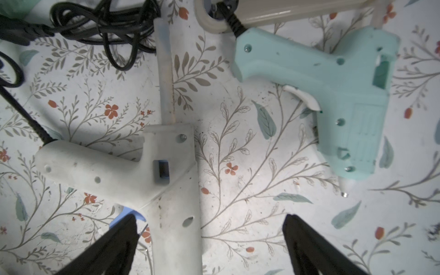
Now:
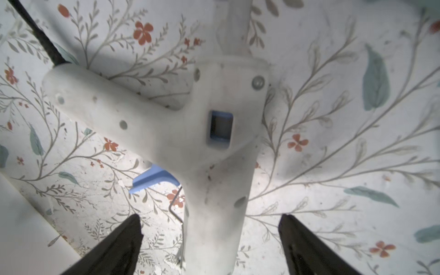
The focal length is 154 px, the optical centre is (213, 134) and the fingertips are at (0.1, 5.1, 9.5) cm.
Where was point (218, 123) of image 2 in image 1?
[165, 166]
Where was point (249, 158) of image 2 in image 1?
[186, 187]
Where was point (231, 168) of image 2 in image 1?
[173, 196]
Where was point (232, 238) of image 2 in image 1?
[188, 255]
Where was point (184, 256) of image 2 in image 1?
out of view
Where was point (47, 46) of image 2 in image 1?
[38, 131]
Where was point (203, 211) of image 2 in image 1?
[160, 235]
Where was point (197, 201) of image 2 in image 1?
[155, 228]
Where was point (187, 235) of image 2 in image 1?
[154, 261]
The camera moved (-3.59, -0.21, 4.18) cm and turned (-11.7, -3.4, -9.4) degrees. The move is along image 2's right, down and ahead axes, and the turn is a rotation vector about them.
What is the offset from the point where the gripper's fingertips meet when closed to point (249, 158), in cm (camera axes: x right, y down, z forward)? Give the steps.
Match in image 1: (186, 187)
Lens distortion: small
With the camera's turn undone = (186, 187) rotated by (11.7, 3.4, 9.4) degrees = (191, 149)
Shift in x = 191 - 249 = -58 px
Pixels from centre = 191 - 213 = -22 px
Depth = (focal length * move right - pixels from centre * move ahead) / shift = (154 * (-3.59) - (-22) * 4.18) / (-58) = (-552.86 - (-91.96)) / (-58) = -460.9 / (-58) = 7.9 cm
Right of the camera = (x - centre x) * depth / focal length = (249 - 213) * 7.9 / 154 = 1.8 cm
Down from the camera = (y - centre y) * depth / focal length = (158 - 134) * 7.9 / 154 = 1.2 cm
From the fingertips = (right, down, depth) - fingertips = (1.8, 1.2, 7.9) - (0.1, 5.1, 9.5) = (1.7, -3.9, -1.6) cm
Between the fingers? no
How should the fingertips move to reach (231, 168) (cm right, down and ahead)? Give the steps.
Match in image 1: (173, 196)
Lens distortion: small
With the camera's turn undone = (173, 196) rotated by (11.7, 3.4, 9.4) degrees = (178, 155)
Shift in x = 178 - 231 = -53 px
Pixels from centre = 178 - 213 = -35 px
Depth = (focal length * move right - pixels from centre * move ahead) / shift = (154 * (-3.59) - (-35) * 4.18) / (-53) = (-552.86 - (-146.3)) / (-53) = -406.56 / (-53) = 7.7 cm
Right of the camera = (x - centre x) * depth / focal length = (231 - 213) * 7.7 / 154 = 0.9 cm
Down from the camera = (y - centre y) * depth / focal length = (168 - 134) * 7.7 / 154 = 1.7 cm
From the fingertips = (right, down, depth) - fingertips = (0.9, 1.7, 7.7) - (0.1, 5.1, 9.5) = (0.8, -3.4, -1.8) cm
Between the fingers? no
